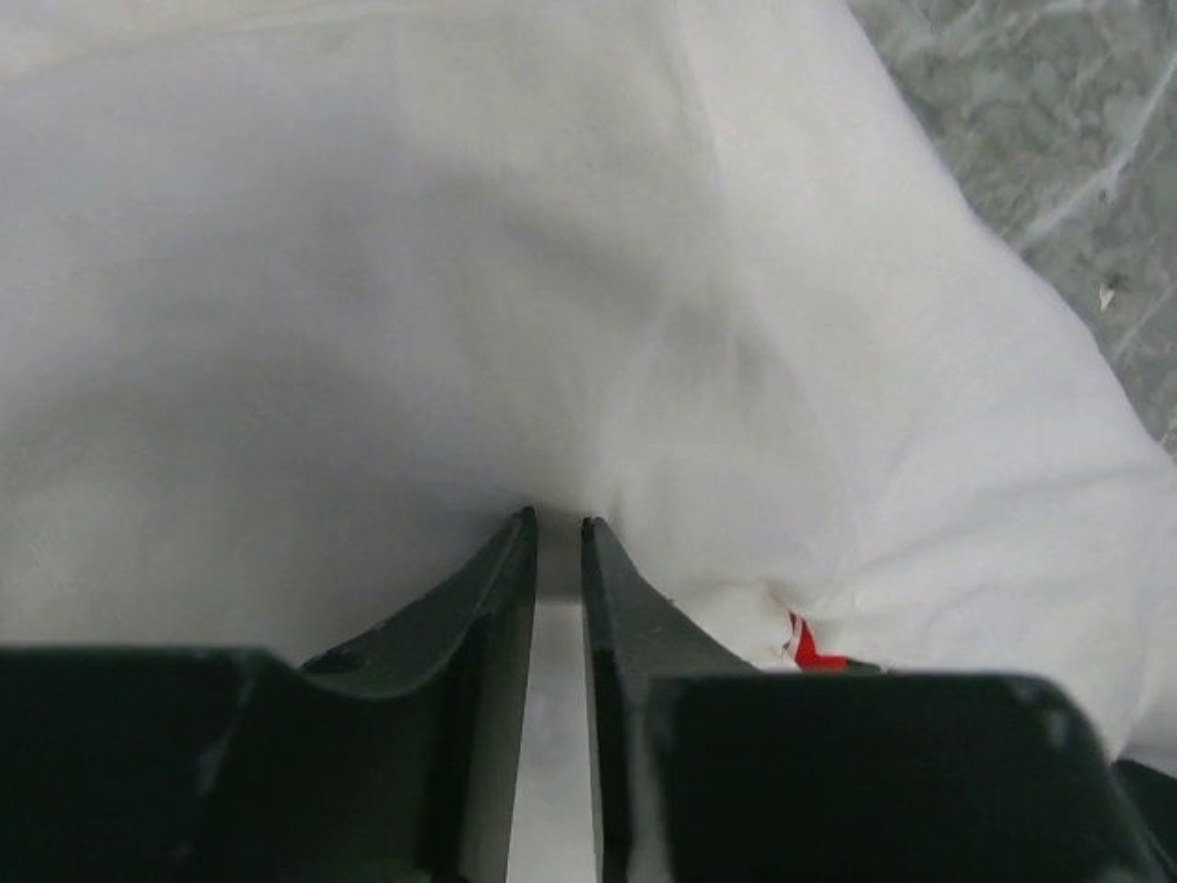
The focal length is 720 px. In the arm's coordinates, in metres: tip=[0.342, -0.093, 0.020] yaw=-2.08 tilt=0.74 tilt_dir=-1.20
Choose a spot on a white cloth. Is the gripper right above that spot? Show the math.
White cloth: at (370, 276)
Going straight down, the gripper lands at: (547, 523)
Gap right in the image: about -0.033 m
Gap up in the image: about 0.053 m
Image right, in the arm's axes = (cos(yaw), sin(yaw)) = (cos(-2.08), sin(-2.08)) = (-0.487, -0.873)
Image up, in the arm's axes = (-sin(yaw), cos(yaw)) = (0.873, -0.487)
Move = gap right * image right + gap up * image up = -0.033 * (-0.487, -0.873) + 0.053 * (0.873, -0.487) = (0.062, 0.003) m
New position = tip + move = (0.342, -0.093) + (0.062, 0.003) = (0.404, -0.090) m
Distance to move = sqrt(0.062^2 + 0.003^2) = 0.062 m
Lined up (within 0.02 m)? 0.062 >= 0.02, so no
